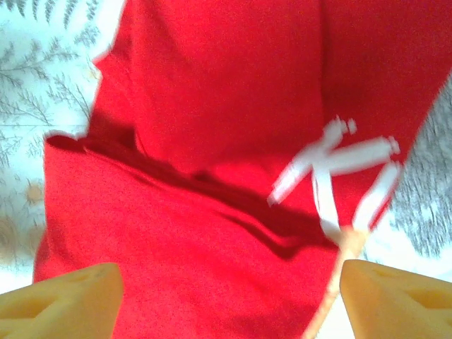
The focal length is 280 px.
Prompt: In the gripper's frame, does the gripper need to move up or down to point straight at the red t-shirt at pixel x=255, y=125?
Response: Up.

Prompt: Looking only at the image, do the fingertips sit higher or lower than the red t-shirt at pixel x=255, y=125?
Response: Lower.

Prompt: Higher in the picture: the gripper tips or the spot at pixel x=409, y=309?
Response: The gripper tips.

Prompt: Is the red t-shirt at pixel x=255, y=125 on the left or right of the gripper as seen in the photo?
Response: Right.

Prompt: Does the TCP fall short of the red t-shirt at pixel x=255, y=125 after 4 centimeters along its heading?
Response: Yes.

